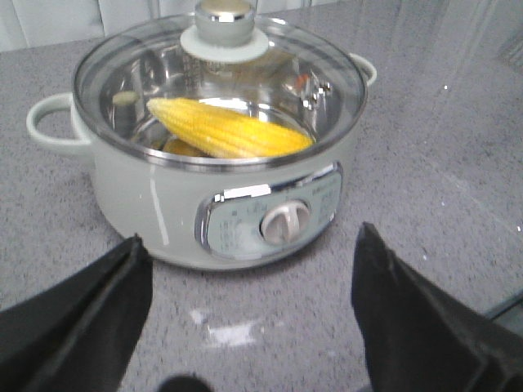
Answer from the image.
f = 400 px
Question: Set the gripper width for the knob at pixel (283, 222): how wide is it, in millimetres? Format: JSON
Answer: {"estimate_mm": 38}

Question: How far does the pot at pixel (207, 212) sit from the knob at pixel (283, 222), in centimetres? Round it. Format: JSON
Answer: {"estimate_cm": 5}

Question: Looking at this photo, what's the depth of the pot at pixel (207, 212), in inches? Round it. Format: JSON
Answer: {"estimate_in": 11}

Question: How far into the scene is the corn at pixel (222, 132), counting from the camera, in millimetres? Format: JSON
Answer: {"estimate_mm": 356}

